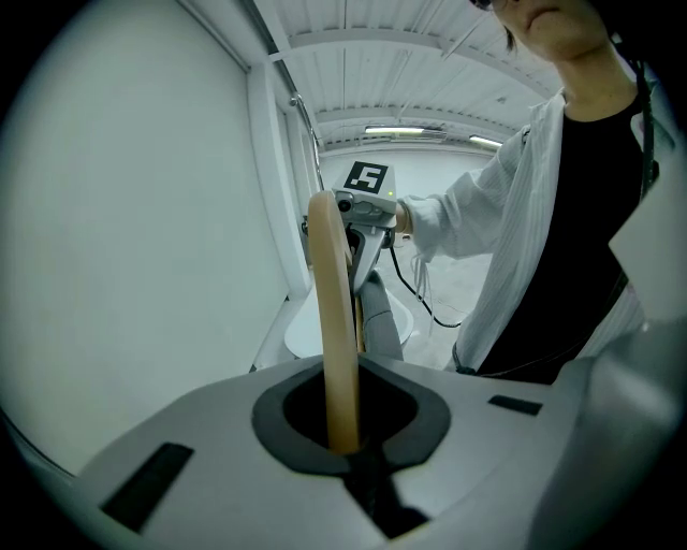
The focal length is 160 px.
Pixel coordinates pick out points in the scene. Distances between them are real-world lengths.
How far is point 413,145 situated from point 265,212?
187.97 inches

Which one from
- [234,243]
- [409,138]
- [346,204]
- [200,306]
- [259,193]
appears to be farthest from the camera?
[409,138]

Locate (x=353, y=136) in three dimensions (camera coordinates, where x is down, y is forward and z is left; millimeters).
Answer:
(-3599, 3466, -252)

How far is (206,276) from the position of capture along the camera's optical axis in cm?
55.1

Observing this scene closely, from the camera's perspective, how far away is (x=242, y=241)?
832 mm

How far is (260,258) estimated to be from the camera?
3.334 ft

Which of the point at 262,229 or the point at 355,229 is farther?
the point at 262,229

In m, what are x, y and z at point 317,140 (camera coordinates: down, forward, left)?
(-2.916, 2.884, 0.579)

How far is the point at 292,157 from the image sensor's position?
1831mm

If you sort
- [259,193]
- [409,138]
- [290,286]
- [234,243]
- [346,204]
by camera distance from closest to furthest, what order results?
1. [346,204]
2. [234,243]
3. [259,193]
4. [290,286]
5. [409,138]

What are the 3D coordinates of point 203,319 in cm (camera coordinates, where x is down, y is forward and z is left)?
(17.2, 49.7, 54.1)

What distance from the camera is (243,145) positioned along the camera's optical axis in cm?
82.7

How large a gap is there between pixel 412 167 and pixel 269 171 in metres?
4.533

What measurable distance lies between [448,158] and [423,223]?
5.942m

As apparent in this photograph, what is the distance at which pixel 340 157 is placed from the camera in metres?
3.777

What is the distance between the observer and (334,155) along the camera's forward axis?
3.675 meters

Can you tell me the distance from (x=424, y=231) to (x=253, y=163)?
131.4 centimetres

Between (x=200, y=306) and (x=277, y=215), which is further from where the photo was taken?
(x=277, y=215)

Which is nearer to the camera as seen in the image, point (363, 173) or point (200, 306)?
point (363, 173)

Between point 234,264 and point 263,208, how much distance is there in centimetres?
59.8

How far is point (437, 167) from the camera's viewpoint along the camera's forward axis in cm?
398.6

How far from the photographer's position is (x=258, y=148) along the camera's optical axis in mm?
968

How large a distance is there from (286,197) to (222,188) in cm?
57.5
